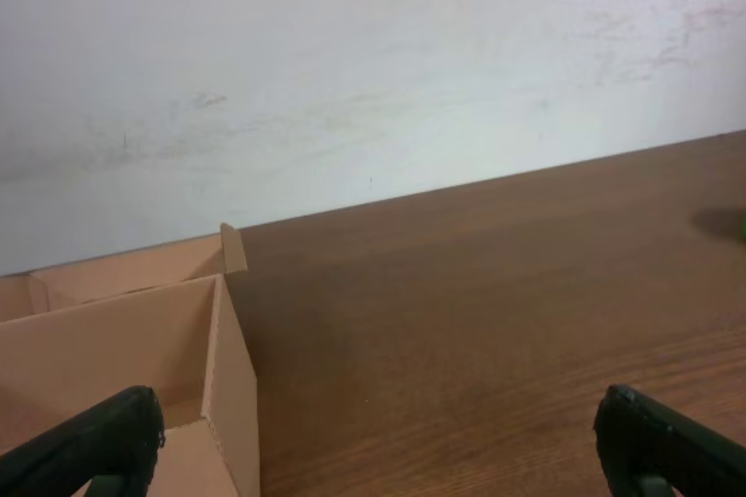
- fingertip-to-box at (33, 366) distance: 324 mm
